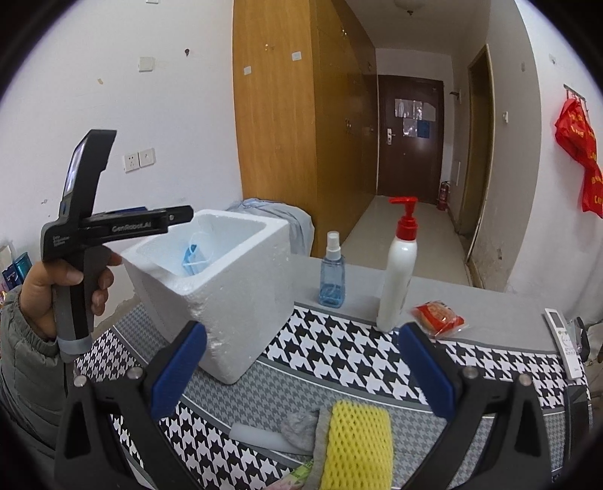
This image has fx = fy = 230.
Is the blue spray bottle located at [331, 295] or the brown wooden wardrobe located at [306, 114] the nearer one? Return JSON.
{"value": "blue spray bottle"}
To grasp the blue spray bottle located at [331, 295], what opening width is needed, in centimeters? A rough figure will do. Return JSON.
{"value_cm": 4}
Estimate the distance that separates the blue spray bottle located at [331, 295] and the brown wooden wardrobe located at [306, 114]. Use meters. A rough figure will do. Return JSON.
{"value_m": 1.18}
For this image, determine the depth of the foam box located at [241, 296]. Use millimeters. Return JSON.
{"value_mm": 241}
